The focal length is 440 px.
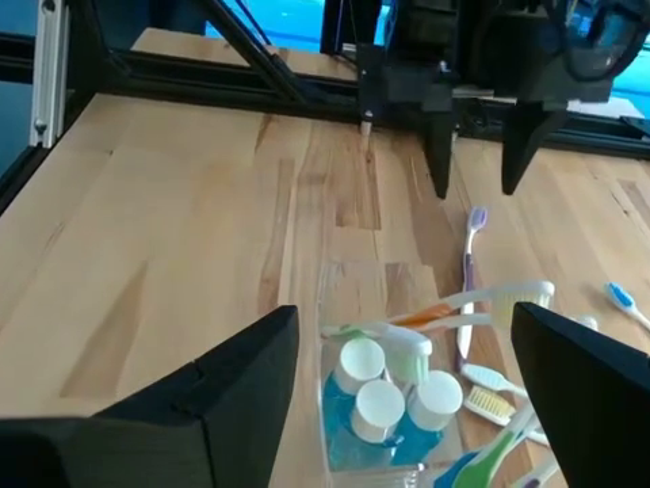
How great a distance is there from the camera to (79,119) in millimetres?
475

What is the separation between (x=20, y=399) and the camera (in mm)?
281

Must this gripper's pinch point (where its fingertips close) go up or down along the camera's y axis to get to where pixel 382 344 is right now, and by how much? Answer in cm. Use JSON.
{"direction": "down", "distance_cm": 3.2}

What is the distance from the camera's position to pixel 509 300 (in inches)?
6.71

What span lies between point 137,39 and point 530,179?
52.5 centimetres

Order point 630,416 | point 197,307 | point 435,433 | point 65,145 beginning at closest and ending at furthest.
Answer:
point 630,416, point 435,433, point 197,307, point 65,145

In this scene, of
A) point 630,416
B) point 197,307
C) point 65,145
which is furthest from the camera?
point 65,145

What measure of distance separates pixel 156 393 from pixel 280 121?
476 millimetres

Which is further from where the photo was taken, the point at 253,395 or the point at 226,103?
the point at 226,103

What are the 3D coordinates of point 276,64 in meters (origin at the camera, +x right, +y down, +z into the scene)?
(-0.052, -0.201, 0.497)

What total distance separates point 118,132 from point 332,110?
228mm

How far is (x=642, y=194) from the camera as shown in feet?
1.622

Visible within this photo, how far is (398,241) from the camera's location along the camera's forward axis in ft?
1.320

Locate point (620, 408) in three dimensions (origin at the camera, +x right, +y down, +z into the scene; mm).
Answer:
(46, 26, 63)

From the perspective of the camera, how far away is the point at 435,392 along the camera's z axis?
0.660 feet

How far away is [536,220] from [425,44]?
0.722 feet

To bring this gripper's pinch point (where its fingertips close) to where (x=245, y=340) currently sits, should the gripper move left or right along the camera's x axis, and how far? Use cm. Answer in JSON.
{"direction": "left", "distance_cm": 3.7}

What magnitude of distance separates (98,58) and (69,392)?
1.173ft

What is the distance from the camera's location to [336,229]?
404mm

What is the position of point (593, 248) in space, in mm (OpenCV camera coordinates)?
(275, 5, 421)

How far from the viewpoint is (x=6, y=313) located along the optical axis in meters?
0.319

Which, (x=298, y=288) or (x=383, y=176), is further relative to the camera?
(x=383, y=176)

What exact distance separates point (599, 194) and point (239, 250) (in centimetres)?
41.5

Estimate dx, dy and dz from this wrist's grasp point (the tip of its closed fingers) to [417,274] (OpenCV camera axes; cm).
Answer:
(5.9, 0.8, 27.0)

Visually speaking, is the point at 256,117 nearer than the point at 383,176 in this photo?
No

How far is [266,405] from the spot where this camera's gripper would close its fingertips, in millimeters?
43

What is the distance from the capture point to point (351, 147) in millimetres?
494
